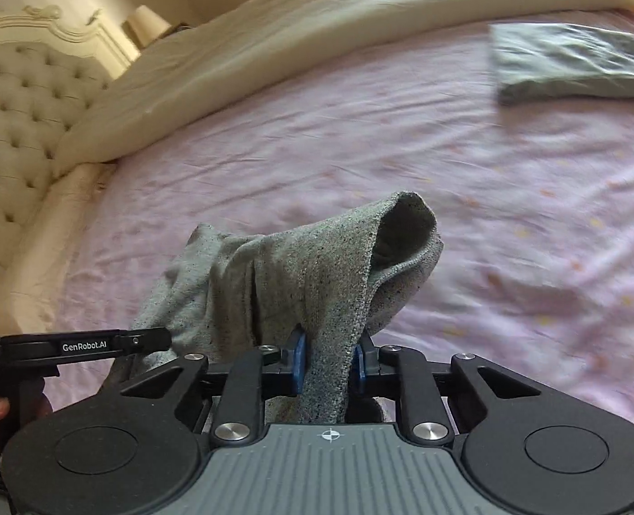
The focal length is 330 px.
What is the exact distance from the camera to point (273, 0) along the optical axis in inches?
37.13

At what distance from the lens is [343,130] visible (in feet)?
1.543

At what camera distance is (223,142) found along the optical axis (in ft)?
2.058

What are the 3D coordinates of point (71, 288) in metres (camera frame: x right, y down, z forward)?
(-0.591, 0.074, 0.646)

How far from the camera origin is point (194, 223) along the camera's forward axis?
51.2cm

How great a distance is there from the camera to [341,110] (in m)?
0.503

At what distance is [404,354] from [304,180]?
0.380 m

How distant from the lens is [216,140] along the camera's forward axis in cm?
65.1

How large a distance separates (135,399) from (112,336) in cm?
17.6

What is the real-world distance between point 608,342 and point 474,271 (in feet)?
0.464

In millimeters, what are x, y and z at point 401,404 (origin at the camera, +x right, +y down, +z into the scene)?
(18, 32, 66)

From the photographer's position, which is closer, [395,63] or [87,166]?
[395,63]

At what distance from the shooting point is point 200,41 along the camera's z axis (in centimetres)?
102.9

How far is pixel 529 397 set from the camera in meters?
0.060

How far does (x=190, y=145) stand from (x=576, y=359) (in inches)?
30.95

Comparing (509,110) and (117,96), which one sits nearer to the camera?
(509,110)

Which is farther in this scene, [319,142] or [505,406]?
[319,142]

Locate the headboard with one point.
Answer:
(18, 104)
